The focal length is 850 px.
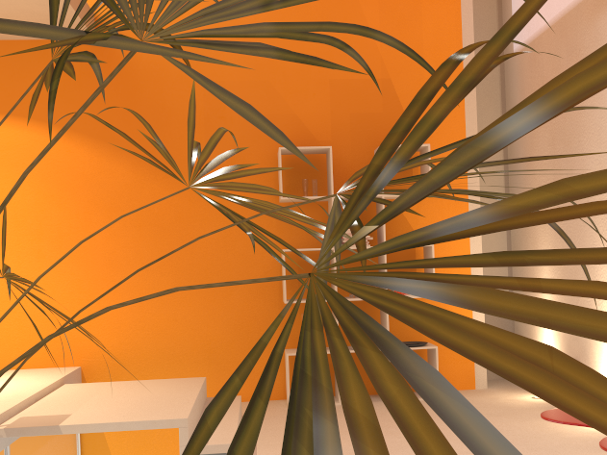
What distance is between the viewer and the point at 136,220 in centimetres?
690

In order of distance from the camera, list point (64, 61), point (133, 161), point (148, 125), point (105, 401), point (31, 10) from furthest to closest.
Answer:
point (133, 161) → point (31, 10) → point (105, 401) → point (148, 125) → point (64, 61)

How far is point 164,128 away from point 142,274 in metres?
1.19

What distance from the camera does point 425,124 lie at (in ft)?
3.13

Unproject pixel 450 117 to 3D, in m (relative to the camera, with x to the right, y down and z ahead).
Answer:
(1.23, -0.91, 7.08)

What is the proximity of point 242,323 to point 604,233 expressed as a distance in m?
2.96

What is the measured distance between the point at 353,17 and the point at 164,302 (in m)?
2.79

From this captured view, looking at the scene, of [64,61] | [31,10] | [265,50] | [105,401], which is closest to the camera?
[64,61]

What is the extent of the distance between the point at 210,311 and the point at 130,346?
69 centimetres

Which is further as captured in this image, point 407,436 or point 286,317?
point 286,317

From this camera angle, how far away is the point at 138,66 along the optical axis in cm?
696

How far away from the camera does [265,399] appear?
820 mm

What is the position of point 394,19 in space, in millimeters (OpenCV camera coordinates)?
(759, -1718, 7087)

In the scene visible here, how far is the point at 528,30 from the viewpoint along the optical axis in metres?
6.76

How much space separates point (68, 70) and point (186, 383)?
4.04 meters

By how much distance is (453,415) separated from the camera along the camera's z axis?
73 centimetres

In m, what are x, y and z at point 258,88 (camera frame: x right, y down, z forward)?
(-0.36, -1.12, 7.00)

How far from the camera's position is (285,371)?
692 cm

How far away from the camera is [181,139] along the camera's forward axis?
6.95 metres

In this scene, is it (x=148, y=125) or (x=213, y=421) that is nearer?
(x=213, y=421)

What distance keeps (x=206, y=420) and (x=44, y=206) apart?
638 centimetres

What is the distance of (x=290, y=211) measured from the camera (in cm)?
271

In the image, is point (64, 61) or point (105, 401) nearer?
point (64, 61)
